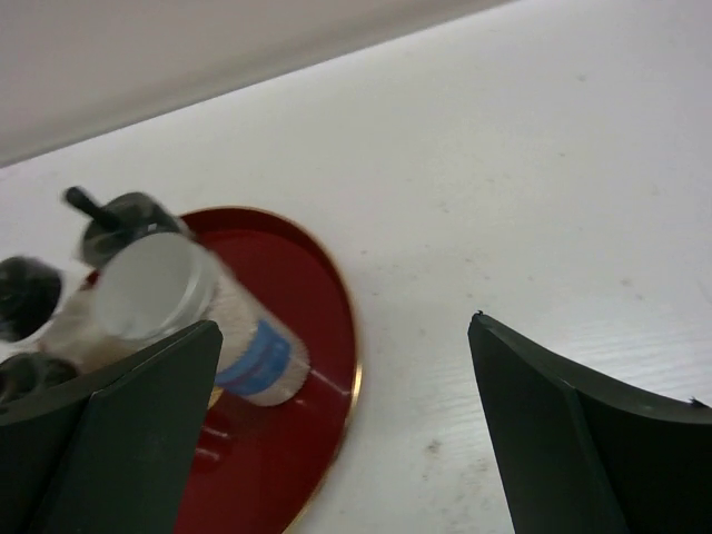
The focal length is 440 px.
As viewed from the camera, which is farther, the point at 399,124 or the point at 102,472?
the point at 399,124

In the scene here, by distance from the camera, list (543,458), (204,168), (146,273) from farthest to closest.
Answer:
(204,168)
(146,273)
(543,458)

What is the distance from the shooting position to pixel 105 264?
0.918ft

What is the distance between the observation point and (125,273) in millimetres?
214

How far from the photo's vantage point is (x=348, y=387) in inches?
12.08

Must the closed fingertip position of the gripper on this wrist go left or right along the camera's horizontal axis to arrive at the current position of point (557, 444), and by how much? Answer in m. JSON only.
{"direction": "right", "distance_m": 0.043}

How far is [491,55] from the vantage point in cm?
43.8

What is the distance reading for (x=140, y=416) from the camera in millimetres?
97

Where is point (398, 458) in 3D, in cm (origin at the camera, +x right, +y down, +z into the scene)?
(2.7, 12.2, 28.4)

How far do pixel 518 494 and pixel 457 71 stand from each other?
42.6 cm

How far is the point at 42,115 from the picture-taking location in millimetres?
561

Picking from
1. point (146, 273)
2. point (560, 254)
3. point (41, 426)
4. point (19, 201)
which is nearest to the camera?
point (41, 426)

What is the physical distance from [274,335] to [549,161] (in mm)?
261

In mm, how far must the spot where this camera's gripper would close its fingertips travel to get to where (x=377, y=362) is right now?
176

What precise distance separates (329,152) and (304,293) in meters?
0.155

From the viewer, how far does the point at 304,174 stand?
0.428 metres

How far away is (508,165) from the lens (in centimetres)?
36.8

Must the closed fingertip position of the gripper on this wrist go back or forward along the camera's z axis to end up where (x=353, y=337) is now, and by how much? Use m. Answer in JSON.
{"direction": "forward", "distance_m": 0.165}

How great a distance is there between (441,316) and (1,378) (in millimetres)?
277

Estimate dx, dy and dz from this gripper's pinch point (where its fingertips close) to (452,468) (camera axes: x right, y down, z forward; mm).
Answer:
(64, 105, 123)

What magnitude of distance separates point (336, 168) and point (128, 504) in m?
0.361

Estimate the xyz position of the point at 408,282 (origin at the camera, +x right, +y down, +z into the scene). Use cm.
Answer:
(4.0, 0.9, 34.2)

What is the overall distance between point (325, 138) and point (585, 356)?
308 millimetres

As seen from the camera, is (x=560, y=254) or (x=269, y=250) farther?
(x=269, y=250)

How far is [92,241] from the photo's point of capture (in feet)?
0.947

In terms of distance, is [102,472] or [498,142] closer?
[102,472]

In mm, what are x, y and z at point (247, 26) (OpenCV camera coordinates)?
(-125, -277, 490)
